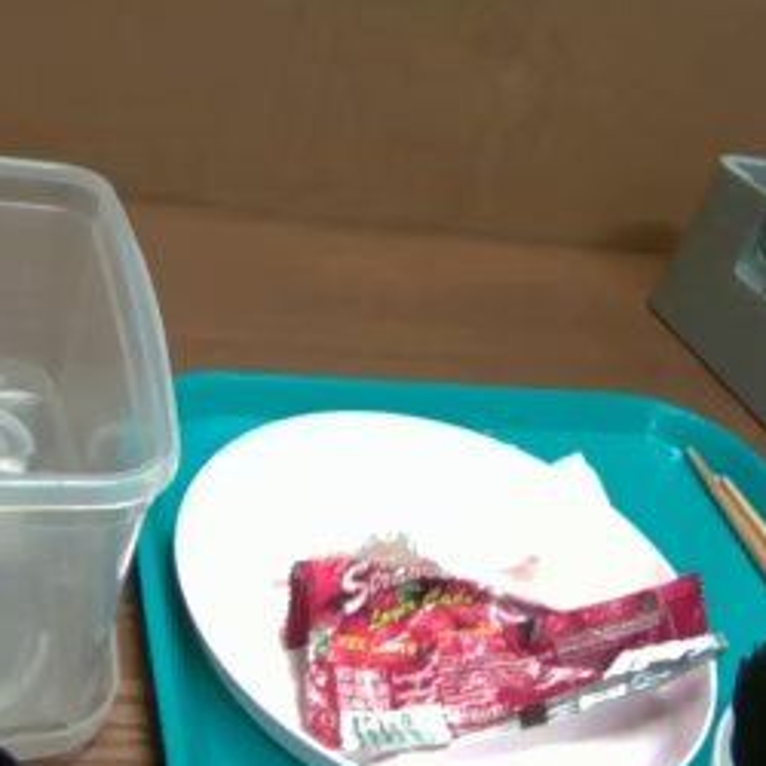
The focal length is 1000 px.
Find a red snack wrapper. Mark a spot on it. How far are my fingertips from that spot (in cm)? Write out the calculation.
Where the fingertips would meet: at (256, 677), depth ≈ 9.5 cm
Red snack wrapper: at (442, 660), depth ≈ 31.0 cm
Ahead = object depth − fingertip depth = 31.0 − 9.5 = 21.5 cm
Right of the fingertips ≈ 5.6 cm
Down from the fingertips ≈ 7.1 cm
Distance = √(ahead² + right² + down²) = √(21.5² + 5.6² + 7.1²) = 23.3 cm
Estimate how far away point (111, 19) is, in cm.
55.5
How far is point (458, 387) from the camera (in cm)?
46.7
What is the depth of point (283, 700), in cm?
29.5
